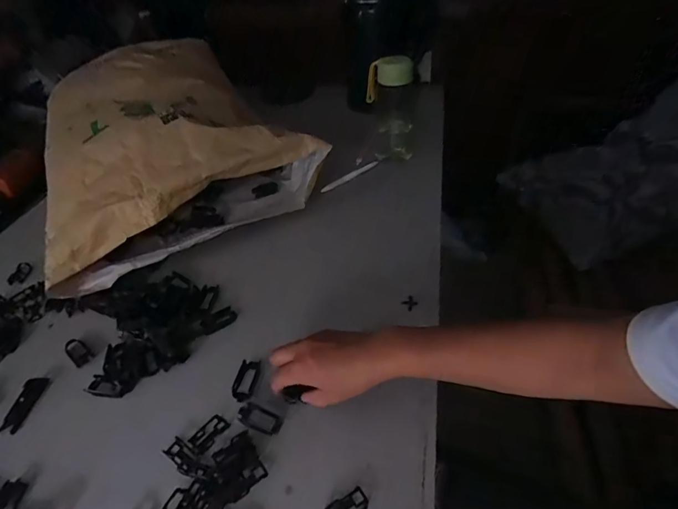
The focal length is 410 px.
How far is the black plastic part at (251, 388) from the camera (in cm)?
47.3
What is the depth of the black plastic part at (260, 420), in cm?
43.4
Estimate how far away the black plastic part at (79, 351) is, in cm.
52.1
